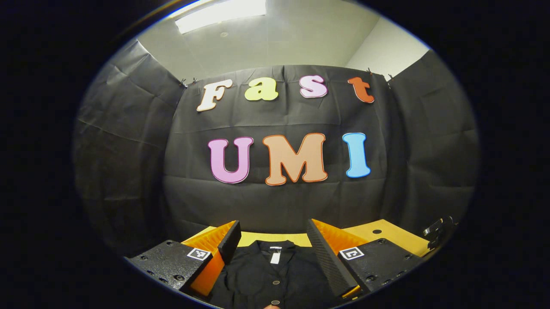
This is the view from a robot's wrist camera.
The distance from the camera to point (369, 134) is 63 centimetres.
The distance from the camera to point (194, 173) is 74 centimetres.
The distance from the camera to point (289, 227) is 65 centimetres.
